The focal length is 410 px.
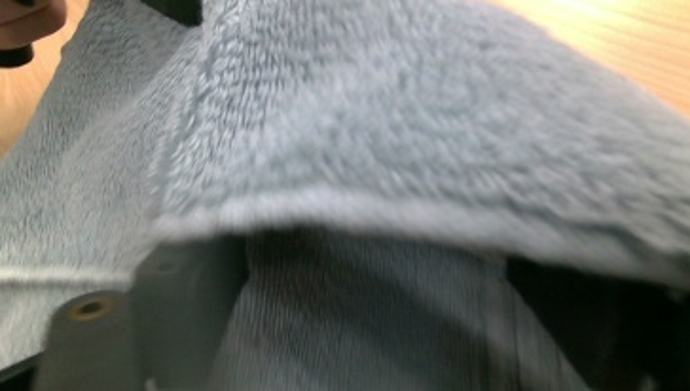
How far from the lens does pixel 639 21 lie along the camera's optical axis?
21.0 cm

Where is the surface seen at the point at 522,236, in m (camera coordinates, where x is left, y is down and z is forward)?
(-0.036, 0.008, 0.083)

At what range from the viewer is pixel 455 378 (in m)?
0.12

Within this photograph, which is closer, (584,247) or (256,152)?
(584,247)

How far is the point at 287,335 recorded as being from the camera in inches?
5.39

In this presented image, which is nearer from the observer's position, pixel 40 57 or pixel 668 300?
pixel 668 300

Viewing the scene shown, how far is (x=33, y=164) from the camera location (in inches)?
7.04

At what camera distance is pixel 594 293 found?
0.08m

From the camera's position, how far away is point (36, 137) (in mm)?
180

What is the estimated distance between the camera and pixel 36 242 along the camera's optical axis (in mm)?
170

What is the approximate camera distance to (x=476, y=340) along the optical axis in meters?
0.12

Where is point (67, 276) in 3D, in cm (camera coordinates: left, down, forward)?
(10.9, 3.2, 15.9)

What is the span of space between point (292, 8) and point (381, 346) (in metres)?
0.10

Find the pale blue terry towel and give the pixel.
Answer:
(433, 126)

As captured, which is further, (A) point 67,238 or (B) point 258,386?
(A) point 67,238

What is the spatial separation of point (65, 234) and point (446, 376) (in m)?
0.15

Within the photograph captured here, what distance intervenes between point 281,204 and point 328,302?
55 mm

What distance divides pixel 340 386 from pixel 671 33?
0.735ft
